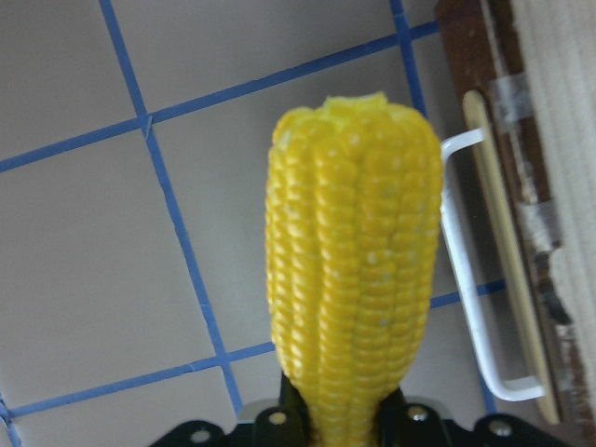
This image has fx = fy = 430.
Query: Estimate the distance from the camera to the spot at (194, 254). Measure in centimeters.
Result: around 42.9 cm
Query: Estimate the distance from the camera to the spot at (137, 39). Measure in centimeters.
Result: around 39.9 cm
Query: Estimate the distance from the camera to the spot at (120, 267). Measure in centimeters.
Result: around 43.3 cm
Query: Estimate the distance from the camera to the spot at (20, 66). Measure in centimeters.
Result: around 40.5 cm
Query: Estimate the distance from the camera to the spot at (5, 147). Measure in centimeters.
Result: around 41.7 cm
